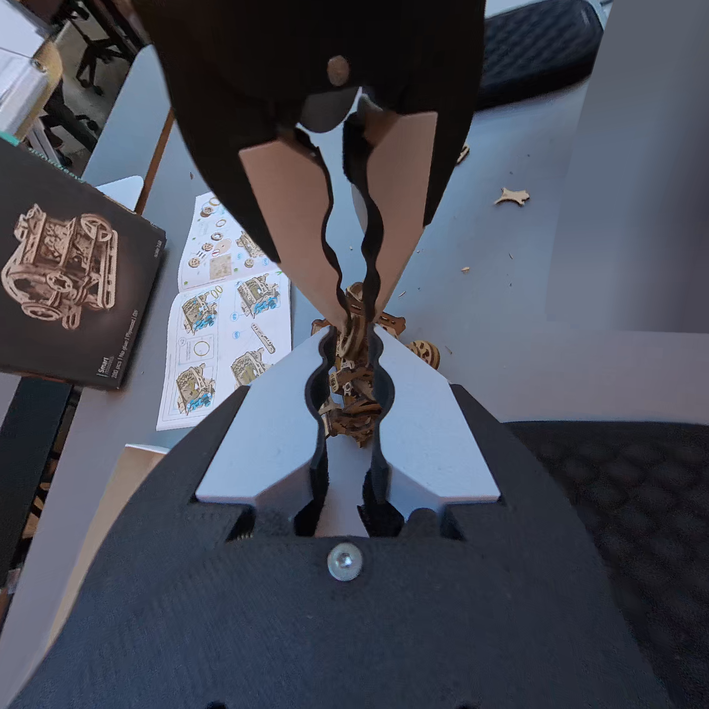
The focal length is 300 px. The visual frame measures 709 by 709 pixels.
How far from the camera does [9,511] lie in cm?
30.1

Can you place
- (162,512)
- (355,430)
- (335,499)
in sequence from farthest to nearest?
(335,499) → (355,430) → (162,512)

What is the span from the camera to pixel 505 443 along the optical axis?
0.247 feet

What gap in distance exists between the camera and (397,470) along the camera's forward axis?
6.9 cm

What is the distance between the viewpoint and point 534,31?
0.988 ft

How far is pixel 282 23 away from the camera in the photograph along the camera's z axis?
0.072 m

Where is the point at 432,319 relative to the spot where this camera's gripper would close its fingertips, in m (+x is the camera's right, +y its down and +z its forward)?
(0.066, -0.015, 0.093)

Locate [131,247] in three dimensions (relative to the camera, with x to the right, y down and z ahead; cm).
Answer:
(-24.6, -11.8, 32.9)

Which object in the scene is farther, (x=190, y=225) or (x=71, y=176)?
(x=190, y=225)

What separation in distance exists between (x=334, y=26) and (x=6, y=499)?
48.2 cm

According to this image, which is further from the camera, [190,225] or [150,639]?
[190,225]

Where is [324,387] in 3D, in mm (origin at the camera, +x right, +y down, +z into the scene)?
(-11, 12, 106)

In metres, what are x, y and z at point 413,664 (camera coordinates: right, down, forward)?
(0.008, 0.042, 0.040)

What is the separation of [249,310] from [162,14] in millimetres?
238

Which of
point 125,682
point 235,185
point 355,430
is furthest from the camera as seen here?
point 355,430

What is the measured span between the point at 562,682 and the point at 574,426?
0.177 meters

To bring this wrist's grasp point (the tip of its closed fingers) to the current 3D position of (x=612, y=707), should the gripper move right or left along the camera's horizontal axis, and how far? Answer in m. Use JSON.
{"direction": "right", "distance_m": 0.032}

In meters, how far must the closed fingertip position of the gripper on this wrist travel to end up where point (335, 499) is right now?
0.139

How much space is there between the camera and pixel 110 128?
0.545 metres

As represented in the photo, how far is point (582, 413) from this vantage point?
7.66 inches

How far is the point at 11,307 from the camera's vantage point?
246 mm

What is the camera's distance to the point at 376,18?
7.5 centimetres

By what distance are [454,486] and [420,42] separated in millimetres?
115

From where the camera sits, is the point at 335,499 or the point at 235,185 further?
the point at 335,499

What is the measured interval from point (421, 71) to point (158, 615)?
0.459ft

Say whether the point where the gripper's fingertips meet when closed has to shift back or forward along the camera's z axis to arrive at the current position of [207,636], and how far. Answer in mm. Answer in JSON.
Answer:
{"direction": "back", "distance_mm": 110}

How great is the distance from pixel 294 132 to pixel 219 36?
32 millimetres
